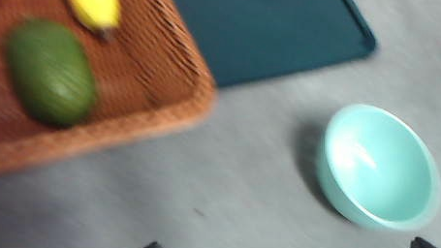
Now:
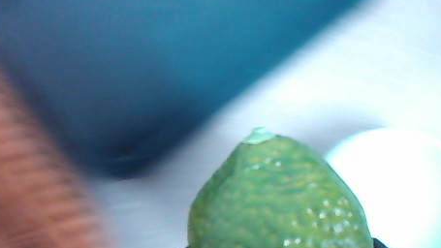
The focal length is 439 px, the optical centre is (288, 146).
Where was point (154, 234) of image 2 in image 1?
[216, 128]
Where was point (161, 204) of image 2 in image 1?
[224, 114]
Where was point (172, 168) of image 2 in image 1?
[236, 97]
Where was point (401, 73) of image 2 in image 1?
[386, 105]
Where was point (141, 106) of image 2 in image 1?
[227, 56]
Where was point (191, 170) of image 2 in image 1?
[248, 103]
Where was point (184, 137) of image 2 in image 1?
[248, 83]
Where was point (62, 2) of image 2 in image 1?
out of view
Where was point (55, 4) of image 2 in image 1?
out of view
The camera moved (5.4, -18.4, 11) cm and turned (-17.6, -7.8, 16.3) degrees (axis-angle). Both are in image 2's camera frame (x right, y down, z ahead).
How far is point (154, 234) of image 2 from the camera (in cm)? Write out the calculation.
Same point in image 1: (216, 128)
Lens distortion: small
Without the rotation = (216, 128) rotated by (17.6, 7.8, -16.3) degrees = (252, 4)
Shift in y = 4 - 234 = -230 px
Pixels from centre = 4 - 146 = -142 px
Depth = (focal length · move down - pixels from centre · move ahead) / shift = (439 · (-18.4) - (-142) · 11) / (-230) = (-8077.6 - (-1562)) / (-230) = -6515.6 / (-230) = 28.3 cm
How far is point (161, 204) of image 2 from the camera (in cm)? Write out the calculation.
Same point in image 1: (224, 114)
Lens distortion: small
Without the rotation = (224, 114) rotated by (17.6, 7.8, -16.3) degrees = (255, -14)
Shift in y = -14 - 204 = -218 px
Pixels from centre = -14 - 146 = -160 px
Depth = (focal length · move down - pixels from centre · move ahead) / shift = (439 · (-18.4) - (-160) · 11) / (-218) = (-8077.6 - (-1760)) / (-218) = -6317.6 / (-218) = 29.0 cm
